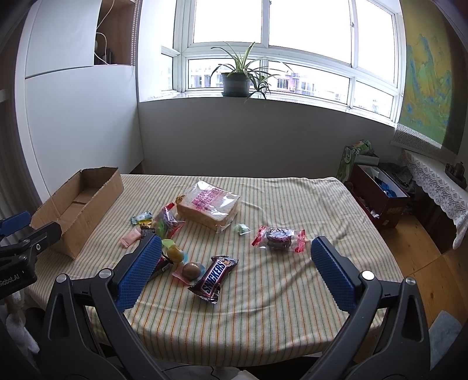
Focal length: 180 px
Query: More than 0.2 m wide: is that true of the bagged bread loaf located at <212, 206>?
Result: no
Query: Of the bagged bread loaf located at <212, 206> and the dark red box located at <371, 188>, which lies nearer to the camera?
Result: The bagged bread loaf is the nearer one.
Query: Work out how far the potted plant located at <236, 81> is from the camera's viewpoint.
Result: Estimated at 70.6 cm.
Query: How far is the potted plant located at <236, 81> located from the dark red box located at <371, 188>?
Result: Best guess: 76.6 cm.
